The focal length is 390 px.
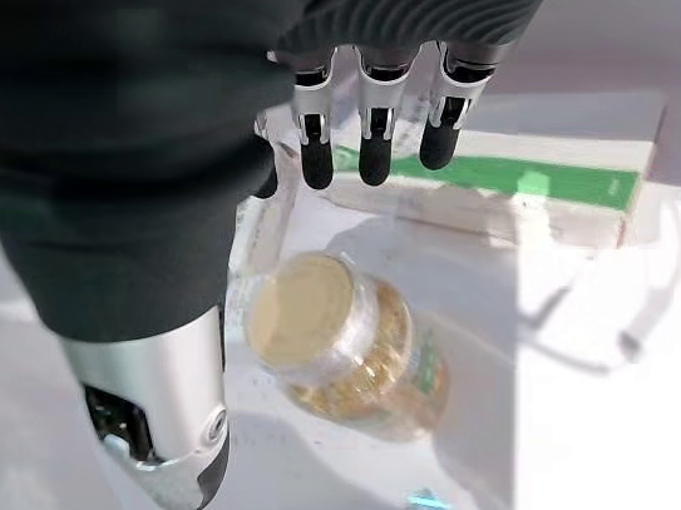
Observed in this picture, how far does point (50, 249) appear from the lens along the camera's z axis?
57mm

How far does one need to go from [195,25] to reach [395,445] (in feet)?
0.572

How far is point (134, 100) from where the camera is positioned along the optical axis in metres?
0.048

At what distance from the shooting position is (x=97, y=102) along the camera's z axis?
0.154 feet

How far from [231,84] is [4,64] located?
0.025 meters

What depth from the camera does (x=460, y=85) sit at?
0.116 m

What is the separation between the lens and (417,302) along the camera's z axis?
205 millimetres

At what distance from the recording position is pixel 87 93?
0.153 feet

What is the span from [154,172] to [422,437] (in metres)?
0.161

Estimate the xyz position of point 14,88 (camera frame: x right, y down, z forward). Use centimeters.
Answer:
(-3.7, -1.9, 4.6)

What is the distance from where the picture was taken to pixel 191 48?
4.9cm

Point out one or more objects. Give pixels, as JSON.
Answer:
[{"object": "green-and-white box", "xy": [509, 182]}]

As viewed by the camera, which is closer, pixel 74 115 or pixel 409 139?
pixel 74 115

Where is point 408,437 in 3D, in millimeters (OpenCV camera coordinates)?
(30, 81, 166)

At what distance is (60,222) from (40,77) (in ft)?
0.058

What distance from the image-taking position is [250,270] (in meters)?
0.253

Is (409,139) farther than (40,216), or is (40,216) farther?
(409,139)
